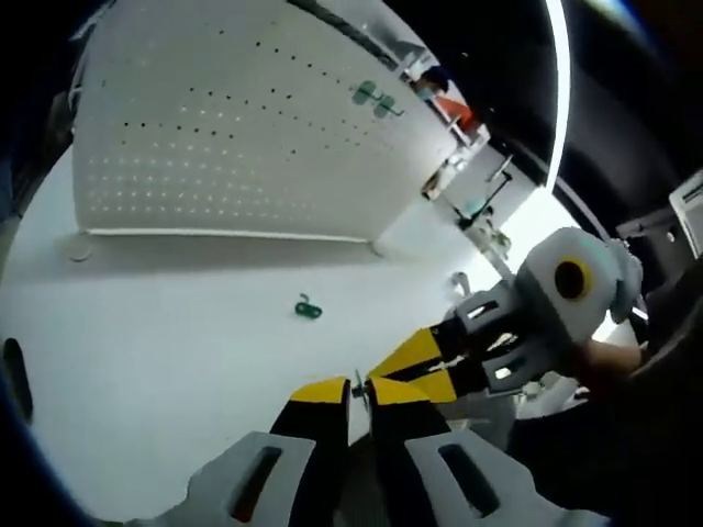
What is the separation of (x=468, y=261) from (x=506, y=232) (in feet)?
13.853

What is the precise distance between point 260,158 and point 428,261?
0.702 meters

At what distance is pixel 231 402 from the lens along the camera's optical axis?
207 millimetres

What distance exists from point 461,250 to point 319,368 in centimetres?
128.6

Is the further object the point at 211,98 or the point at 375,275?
the point at 375,275

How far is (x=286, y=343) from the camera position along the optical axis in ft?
1.011

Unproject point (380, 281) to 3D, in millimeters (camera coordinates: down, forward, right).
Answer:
(31, 560, 61)

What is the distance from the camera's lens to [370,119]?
0.333 metres

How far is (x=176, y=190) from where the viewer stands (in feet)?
0.821

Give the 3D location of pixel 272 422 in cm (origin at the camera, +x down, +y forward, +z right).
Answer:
(18.0, 21.9, -9.6)

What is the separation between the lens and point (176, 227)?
29.5 cm

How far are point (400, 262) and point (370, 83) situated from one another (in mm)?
513

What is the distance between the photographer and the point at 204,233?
0.340 m

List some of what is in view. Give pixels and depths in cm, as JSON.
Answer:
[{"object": "pegboard", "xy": [243, 132], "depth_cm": 24.9}, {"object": "white table", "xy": [165, 361], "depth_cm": 18.5}]

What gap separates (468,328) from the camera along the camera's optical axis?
131 mm

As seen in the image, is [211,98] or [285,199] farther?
[285,199]

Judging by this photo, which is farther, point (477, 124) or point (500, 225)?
point (500, 225)

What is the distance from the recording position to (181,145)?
8.16 inches
